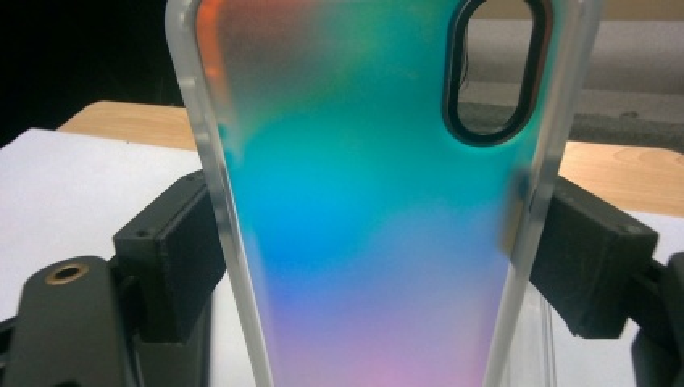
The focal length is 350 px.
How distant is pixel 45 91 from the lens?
3.888 feet

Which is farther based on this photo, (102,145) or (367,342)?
(102,145)

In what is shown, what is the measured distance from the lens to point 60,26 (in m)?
1.18

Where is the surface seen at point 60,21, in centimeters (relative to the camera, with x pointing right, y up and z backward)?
(-94.7, 57.8, -117.4)

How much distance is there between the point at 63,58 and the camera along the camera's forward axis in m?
1.21

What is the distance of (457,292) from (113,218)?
0.38m

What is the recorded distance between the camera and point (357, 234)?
78 millimetres

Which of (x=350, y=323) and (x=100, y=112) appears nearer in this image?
(x=350, y=323)

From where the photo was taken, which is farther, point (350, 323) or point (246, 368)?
point (246, 368)

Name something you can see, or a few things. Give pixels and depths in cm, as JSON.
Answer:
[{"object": "translucent phone case", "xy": [371, 218], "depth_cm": 7.6}]

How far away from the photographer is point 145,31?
1405 millimetres

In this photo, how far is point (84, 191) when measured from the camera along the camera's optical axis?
0.40m

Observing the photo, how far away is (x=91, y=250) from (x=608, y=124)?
5.759 ft

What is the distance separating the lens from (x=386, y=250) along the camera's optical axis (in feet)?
0.26

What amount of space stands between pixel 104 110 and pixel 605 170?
69.2 centimetres

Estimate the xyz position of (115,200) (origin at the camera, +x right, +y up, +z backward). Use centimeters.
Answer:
(-24.6, -0.8, -38.0)

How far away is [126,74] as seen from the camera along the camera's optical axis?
1402 mm

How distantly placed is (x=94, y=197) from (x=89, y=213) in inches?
0.97
